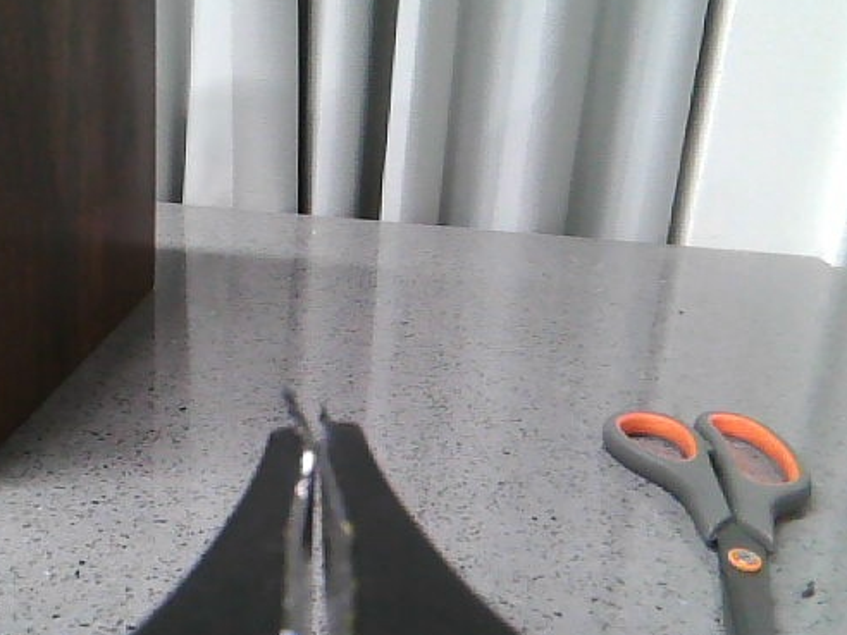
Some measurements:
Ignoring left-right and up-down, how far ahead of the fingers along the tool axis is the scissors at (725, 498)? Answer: 0.178 m
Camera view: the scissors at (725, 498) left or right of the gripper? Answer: right
